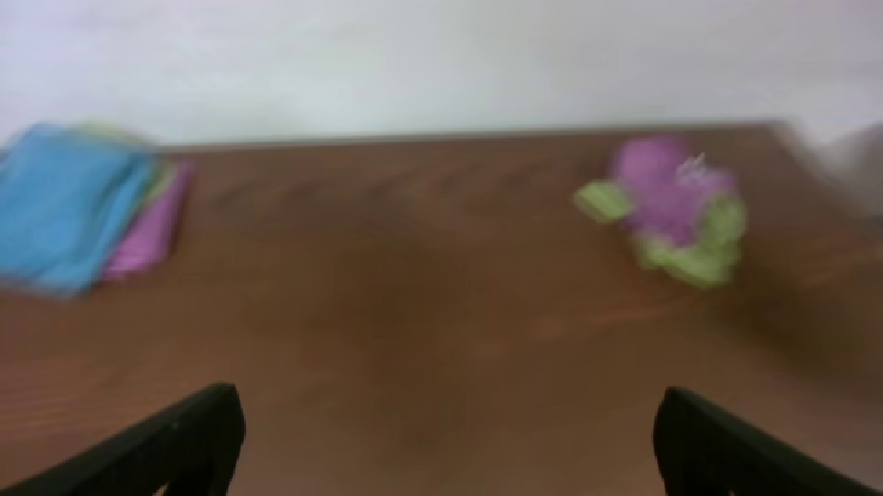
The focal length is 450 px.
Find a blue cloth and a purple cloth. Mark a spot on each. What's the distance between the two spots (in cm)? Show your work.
Blue cloth: pixel (75, 174), depth ≈ 43.5 cm
Purple cloth: pixel (142, 250), depth ≈ 47.3 cm
Difference in the image plane ≈ 8.5 cm
Depth difference = 47.3 − 43.5 = 3.8 cm
Distance = √(difference in the image plane² + depth difference²) = √(8.5² + 3.8²) = 9.3 cm
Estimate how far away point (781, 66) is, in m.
0.796
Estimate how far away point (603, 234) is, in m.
0.660
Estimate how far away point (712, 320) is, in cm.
61.8
